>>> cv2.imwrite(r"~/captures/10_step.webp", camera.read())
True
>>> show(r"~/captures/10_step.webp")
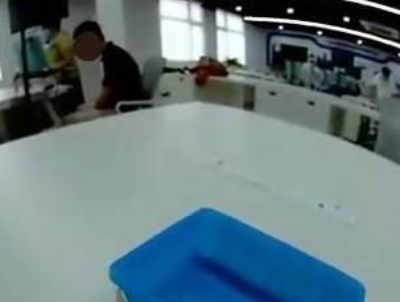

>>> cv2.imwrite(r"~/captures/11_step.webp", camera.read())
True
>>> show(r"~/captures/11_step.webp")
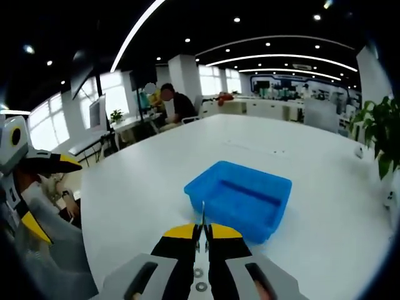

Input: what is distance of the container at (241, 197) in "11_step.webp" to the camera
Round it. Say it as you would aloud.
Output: Twenty-six centimetres
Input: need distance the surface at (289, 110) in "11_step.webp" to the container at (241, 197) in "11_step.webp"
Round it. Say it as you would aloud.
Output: Three hundred eleven centimetres
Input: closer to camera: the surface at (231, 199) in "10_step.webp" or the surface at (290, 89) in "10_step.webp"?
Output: The surface at (231, 199) in "10_step.webp"
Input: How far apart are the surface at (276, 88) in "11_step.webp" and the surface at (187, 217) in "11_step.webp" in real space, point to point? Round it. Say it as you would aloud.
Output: Five hundred ninety-two centimetres
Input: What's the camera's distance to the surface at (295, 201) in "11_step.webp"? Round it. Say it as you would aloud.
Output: Twenty-one centimetres
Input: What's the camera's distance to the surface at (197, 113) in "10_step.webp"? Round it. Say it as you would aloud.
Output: Ninety-five centimetres
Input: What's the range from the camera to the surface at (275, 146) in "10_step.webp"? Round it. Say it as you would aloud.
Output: Sixty-six centimetres
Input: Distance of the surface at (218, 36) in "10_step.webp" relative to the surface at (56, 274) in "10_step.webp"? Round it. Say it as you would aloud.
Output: Six hundred forty centimetres
